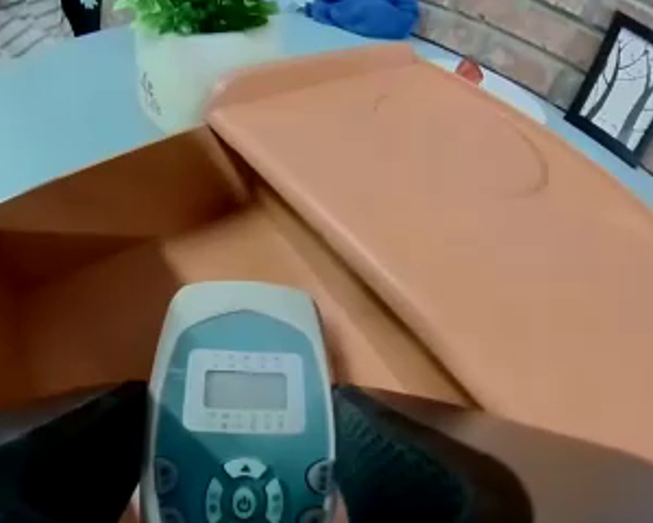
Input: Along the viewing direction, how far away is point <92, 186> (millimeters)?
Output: I'd say 106 millimeters.
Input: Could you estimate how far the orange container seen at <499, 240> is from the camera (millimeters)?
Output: About 105 millimeters from the camera.
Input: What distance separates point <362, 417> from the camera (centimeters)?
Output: That's 8.3 centimeters.
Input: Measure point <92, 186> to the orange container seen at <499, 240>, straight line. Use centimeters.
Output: Around 14.8 centimeters, point to point.
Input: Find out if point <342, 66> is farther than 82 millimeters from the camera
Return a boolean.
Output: true
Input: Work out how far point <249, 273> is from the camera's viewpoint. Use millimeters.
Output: Maybe 148 millimeters.
